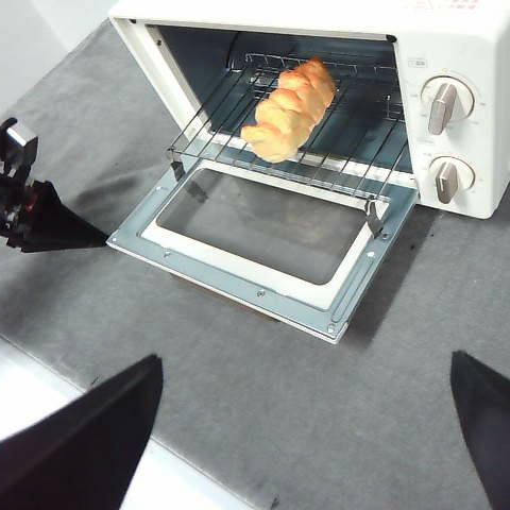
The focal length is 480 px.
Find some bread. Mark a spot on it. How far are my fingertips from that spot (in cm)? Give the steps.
Where the fingertips would meet: pixel (310, 368), depth ≈ 12.3 cm
Bread: pixel (288, 108), depth ≈ 42.6 cm
Ahead = object depth − fingertip depth = 42.6 − 12.3 = 30.3 cm
Right of the fingertips ≈ -1.7 cm
Down from the fingertips ≈ -15.8 cm
Distance = √(ahead² + right² + down²) = √(30.3² + (-1.7)² + (-15.8)²) = 34.2 cm
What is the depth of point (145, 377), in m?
0.109
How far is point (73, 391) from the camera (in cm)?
46.6
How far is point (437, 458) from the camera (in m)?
0.348
